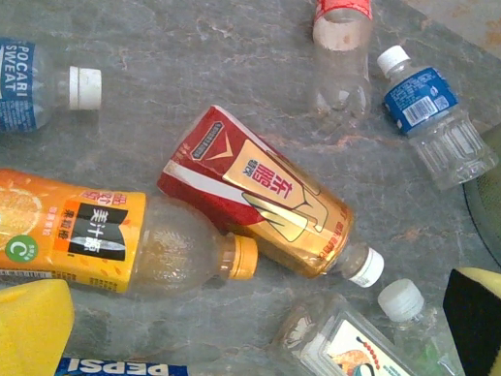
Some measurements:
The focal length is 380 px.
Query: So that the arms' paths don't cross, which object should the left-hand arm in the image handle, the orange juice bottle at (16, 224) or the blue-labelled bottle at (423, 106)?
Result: the orange juice bottle
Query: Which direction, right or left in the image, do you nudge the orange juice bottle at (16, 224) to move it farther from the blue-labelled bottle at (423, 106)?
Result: left
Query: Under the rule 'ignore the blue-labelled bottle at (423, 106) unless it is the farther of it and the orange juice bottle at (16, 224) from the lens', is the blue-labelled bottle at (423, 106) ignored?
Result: no
